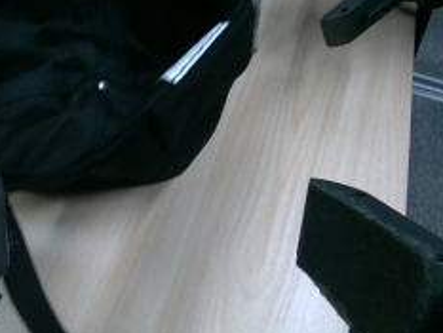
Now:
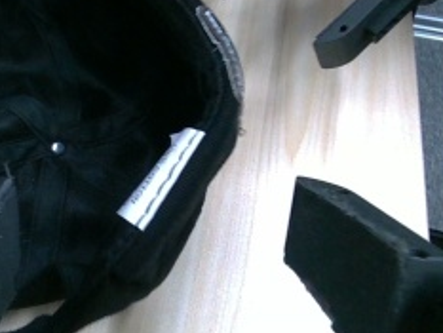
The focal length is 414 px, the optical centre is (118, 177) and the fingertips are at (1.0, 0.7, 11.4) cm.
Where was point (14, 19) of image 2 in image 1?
out of view
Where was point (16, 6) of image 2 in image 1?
out of view
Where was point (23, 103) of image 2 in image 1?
[81, 46]
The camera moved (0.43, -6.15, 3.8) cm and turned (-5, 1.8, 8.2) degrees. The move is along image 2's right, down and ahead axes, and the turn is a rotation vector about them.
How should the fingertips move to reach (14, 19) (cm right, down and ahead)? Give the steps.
Match in image 1: out of view, so can't triangulate
Depth ≈ 20.2 cm
Right of the camera = (x − centre x) × depth ÷ focal length = (14 − 118) × 20.2 ÷ 414 = -5.1 cm
Down from the camera = (y − centre y) × depth ÷ focal length = (19 − 177) × 20.2 ÷ 414 = -7.7 cm
From the fingertips = (right, down, depth) − fingertips = (-5.1, -7.7, 20.2) − (1.0, 0.7, 11.4) = (-6.1, -8.4, 8.8) cm
Between the fingers? no
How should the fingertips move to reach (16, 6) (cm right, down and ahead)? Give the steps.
Match in image 1: out of view, so can't triangulate
Depth ≈ 20.0 cm
Right of the camera = (x − centre x) × depth ÷ focal length = (16 − 118) × 20.0 ÷ 414 = -4.9 cm
Down from the camera = (y − centre y) × depth ÷ focal length = (6 − 177) × 20.0 ÷ 414 = -8.3 cm
From the fingertips = (right, down, depth) − fingertips = (-4.9, -8.3, 20.0) − (1.0, 0.7, 11.4) = (-5.9, -9.0, 8.6) cm
Between the fingers? no
